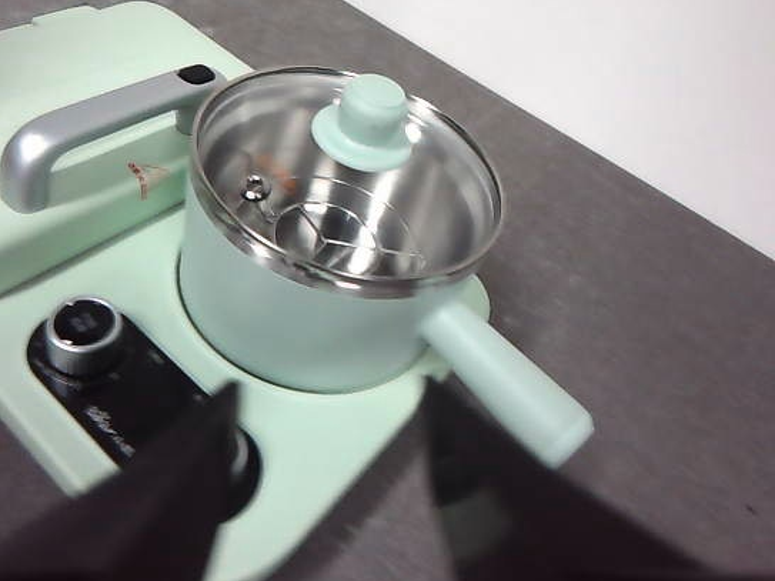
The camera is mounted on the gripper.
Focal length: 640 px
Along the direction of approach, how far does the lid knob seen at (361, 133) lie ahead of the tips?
That'd be 18.3 cm.
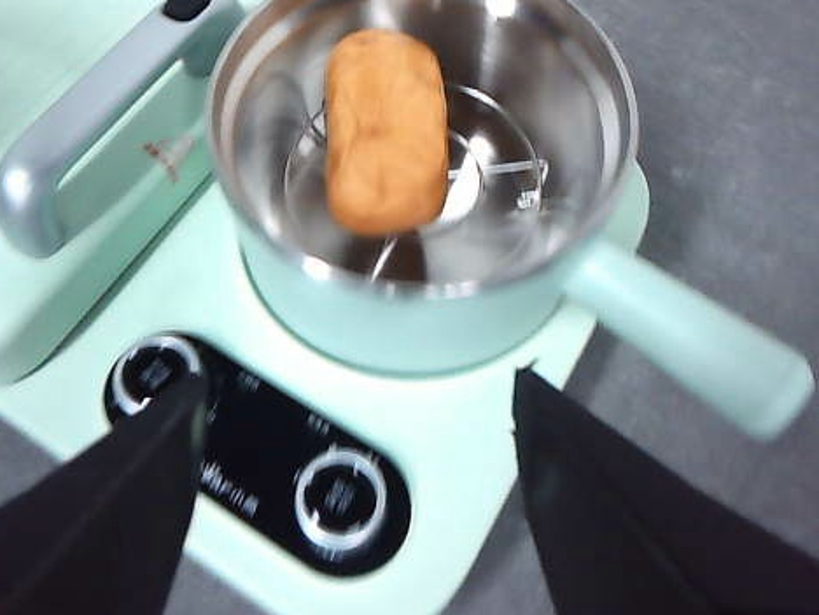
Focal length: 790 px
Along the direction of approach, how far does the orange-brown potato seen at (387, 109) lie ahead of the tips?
That'd be 18.3 cm.
